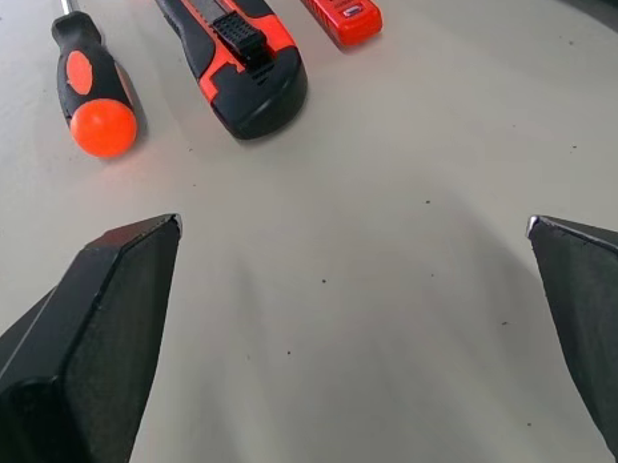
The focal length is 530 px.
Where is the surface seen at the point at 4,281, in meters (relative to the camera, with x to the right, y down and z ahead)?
(-0.095, 0.016, 0.165)

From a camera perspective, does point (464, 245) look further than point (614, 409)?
Yes

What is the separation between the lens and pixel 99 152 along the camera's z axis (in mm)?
178

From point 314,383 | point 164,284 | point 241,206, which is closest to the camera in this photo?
point 164,284

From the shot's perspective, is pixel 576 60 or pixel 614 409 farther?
pixel 576 60

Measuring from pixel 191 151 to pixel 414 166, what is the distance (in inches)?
3.03

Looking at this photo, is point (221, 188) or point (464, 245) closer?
point (464, 245)

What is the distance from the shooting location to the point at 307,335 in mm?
131

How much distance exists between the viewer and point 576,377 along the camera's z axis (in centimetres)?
8.8

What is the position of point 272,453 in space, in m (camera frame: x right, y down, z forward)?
(-0.008, 0.049, 0.118)

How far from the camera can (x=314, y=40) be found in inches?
7.76

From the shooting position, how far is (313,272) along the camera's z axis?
0.460ft

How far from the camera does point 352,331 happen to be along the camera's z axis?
12.9 centimetres

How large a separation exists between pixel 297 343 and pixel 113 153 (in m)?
0.098

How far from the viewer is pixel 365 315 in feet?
0.427

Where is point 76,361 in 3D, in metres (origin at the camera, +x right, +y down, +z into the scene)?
(-0.027, 0.015, 0.062)

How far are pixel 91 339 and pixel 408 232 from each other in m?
0.093

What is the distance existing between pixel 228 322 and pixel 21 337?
7.5 cm

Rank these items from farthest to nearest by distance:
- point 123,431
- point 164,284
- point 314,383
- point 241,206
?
point 241,206
point 314,383
point 164,284
point 123,431

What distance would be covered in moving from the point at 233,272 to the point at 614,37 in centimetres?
14.3

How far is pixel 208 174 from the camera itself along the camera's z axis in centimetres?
17.2

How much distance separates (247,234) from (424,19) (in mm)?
106

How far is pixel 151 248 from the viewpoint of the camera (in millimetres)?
88
